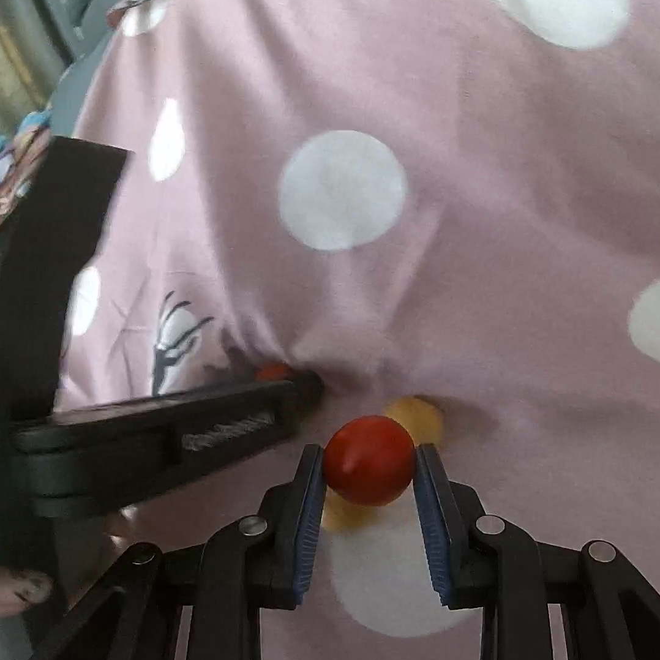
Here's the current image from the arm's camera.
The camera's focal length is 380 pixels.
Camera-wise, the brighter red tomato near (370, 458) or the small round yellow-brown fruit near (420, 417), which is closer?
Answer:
brighter red tomato
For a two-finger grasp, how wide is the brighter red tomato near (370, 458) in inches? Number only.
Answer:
1.1
